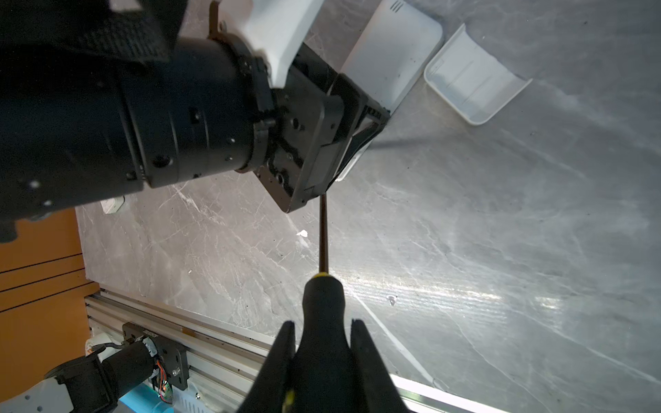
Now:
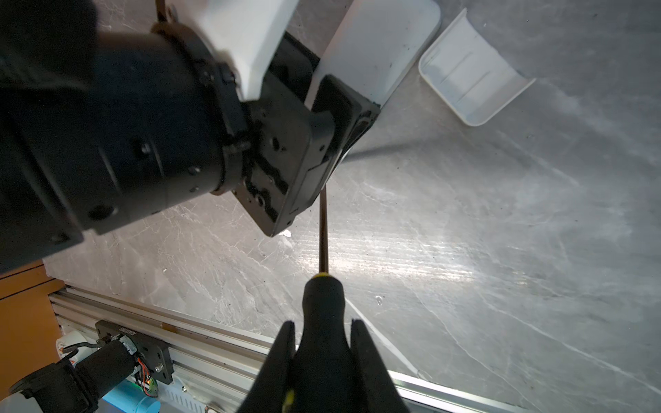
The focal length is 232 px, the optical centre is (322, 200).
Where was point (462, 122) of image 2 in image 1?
[466, 121]
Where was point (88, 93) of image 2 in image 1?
[164, 72]
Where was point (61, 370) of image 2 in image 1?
[90, 363]
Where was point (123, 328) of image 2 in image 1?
[147, 330]
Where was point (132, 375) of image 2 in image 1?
[150, 379]
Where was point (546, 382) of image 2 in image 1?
[574, 394]
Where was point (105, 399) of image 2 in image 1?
[123, 400]
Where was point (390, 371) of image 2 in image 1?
[400, 377]
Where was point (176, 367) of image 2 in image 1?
[191, 372]
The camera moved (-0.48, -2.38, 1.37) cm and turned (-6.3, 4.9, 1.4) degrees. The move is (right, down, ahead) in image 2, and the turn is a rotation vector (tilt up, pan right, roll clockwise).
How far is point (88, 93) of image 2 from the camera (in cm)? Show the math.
Same point in image 1: (164, 72)
Lens distortion: small, but non-square pixels can throw off triangulation
Depth by eye ≈ 5.8 cm
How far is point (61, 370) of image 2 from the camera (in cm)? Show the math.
Same point in image 1: (90, 363)
Lens distortion: small, but non-square pixels can throw off triangulation
Depth by eye ≈ 32.2 cm
